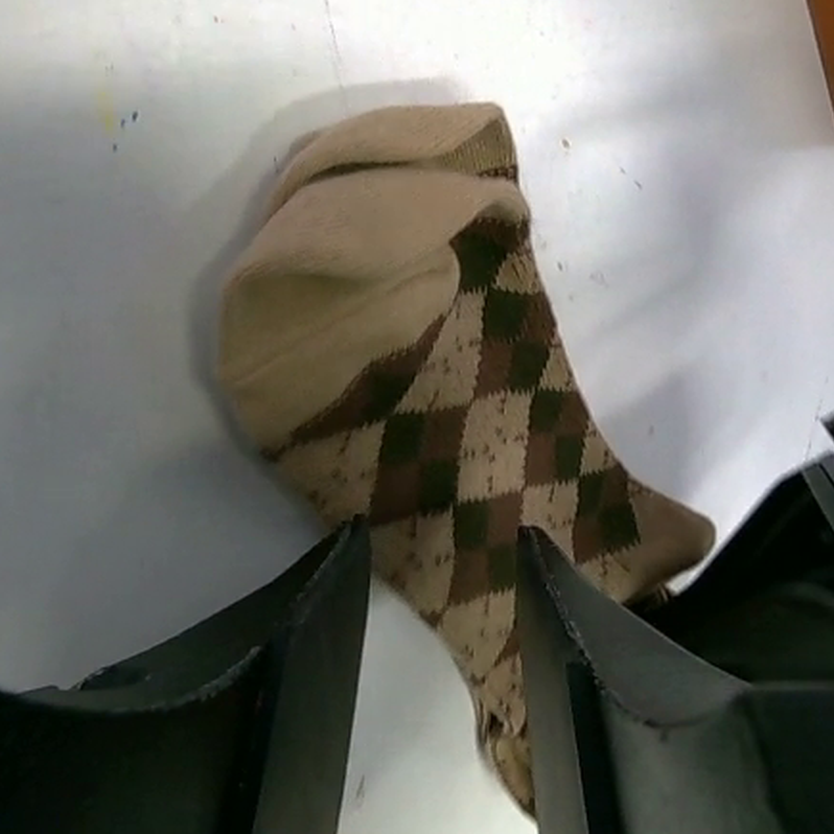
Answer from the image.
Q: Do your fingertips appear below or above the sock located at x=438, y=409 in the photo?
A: below
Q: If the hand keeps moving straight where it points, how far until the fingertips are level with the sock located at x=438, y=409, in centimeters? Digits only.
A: 3.1
